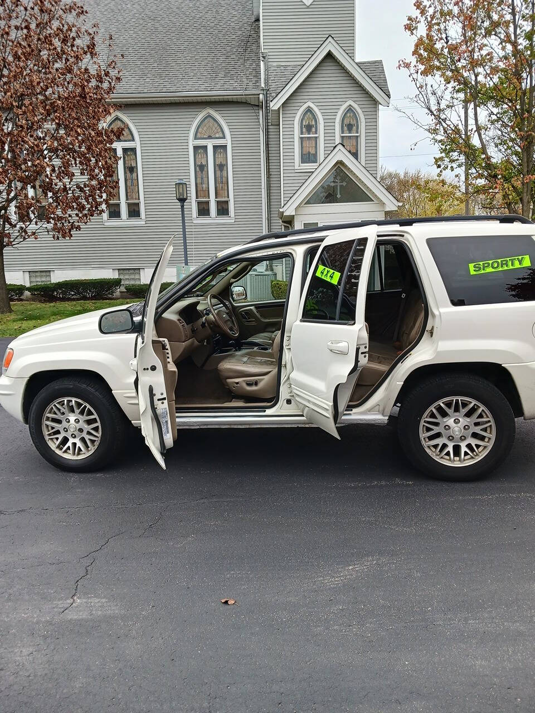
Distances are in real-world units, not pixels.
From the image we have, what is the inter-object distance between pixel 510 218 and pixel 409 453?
2076 mm

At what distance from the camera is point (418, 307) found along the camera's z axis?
482cm

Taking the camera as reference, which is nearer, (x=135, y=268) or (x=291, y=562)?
(x=291, y=562)

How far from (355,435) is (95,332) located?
271 cm

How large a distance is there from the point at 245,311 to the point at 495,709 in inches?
188

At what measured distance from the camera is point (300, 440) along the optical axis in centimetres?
546

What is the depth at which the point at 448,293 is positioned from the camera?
4230 mm

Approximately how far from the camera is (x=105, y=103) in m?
16.9

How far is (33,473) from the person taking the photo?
4820mm

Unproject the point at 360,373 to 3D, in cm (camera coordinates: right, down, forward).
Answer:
(78, 14, 466)

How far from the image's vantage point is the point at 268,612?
2.88 metres

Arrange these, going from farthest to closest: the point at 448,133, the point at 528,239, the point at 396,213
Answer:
the point at 396,213, the point at 448,133, the point at 528,239

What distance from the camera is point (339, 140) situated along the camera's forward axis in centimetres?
2008

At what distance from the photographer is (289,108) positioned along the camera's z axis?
19.8 meters

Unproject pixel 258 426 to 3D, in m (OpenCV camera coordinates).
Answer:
(-0.07, 0.57, 4.55)

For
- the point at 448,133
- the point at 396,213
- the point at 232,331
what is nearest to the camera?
the point at 232,331

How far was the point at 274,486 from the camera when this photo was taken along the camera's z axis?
173 inches

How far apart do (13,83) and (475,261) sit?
47.6 ft

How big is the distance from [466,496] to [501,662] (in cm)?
175

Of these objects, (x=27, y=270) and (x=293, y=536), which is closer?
(x=293, y=536)

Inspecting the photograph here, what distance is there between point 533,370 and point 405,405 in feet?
3.22

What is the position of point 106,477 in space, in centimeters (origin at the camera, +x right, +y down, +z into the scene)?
(-135, 101, 465)

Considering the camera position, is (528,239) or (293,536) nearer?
(293,536)
